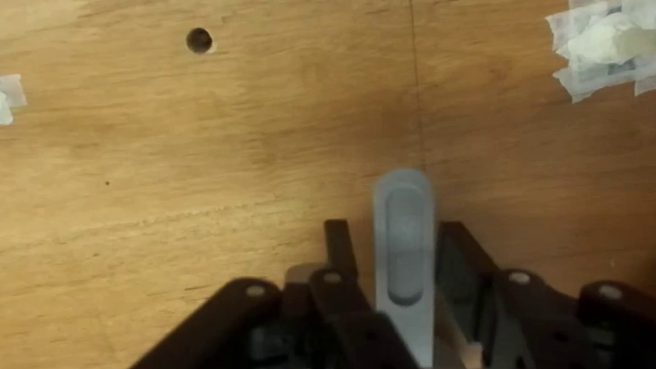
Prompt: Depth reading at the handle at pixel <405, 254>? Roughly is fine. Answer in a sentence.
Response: Its depth is about 167 mm.

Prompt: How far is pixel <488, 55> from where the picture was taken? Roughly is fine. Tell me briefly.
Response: Roughly 202 mm.

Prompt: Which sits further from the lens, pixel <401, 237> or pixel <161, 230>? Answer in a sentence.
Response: My answer is pixel <161, 230>.

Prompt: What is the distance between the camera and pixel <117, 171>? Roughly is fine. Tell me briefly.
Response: Depth: 219 mm.

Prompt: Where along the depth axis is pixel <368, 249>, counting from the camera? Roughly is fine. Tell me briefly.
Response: 233 mm from the camera.

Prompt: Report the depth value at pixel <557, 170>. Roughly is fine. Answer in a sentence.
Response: The camera is 220 mm from pixel <557, 170>.

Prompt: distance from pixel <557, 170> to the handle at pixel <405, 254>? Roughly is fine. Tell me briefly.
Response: About 91 mm apart.

